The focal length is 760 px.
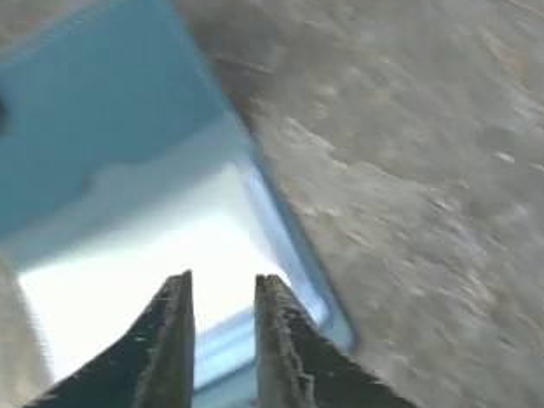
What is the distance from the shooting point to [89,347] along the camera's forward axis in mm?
267

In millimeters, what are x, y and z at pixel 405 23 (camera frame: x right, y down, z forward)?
(49, -67, 282)

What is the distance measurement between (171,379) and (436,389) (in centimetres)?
16.6

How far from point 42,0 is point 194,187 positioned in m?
0.120

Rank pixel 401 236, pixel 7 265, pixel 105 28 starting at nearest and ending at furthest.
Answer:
pixel 105 28
pixel 401 236
pixel 7 265

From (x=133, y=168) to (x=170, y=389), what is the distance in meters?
0.193

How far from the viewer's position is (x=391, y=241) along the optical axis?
26.0 centimetres

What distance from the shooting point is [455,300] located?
9.83 inches

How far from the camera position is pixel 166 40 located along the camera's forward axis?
0.812ft

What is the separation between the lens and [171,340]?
0.105 metres

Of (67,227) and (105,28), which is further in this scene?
(67,227)

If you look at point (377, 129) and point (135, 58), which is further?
point (377, 129)

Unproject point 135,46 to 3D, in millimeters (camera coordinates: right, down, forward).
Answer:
(-45, -52, 245)

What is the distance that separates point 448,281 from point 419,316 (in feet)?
0.050

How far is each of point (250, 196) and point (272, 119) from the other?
0.107ft

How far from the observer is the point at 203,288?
0.861 feet

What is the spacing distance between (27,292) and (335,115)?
0.132 meters

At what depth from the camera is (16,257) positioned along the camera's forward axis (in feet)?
0.931

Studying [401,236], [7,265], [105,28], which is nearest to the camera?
[105,28]

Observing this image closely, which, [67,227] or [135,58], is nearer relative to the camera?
[135,58]

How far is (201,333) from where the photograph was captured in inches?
10.11

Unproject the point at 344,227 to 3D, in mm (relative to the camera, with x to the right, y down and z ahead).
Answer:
(25, 8, 265)

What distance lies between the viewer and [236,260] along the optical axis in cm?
26.4
